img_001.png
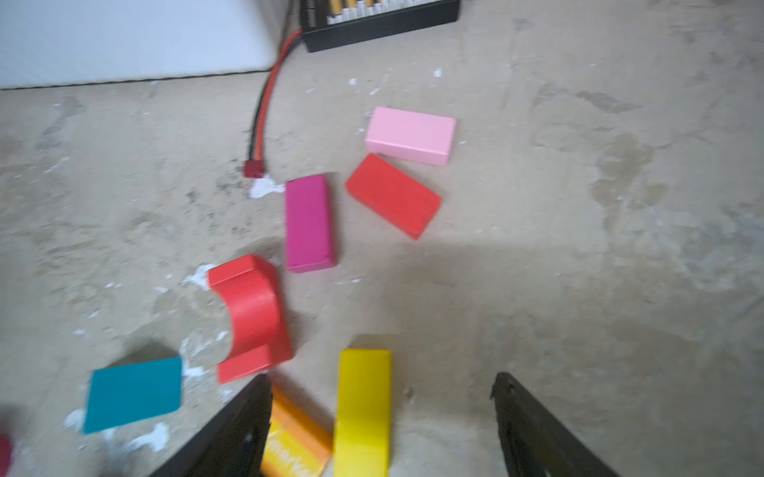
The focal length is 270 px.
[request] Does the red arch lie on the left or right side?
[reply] left
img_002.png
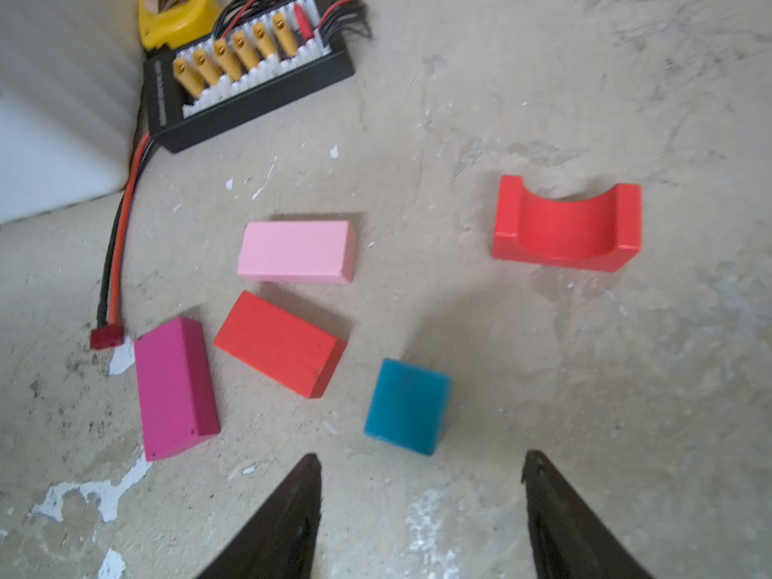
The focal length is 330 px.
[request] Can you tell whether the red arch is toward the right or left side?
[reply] right
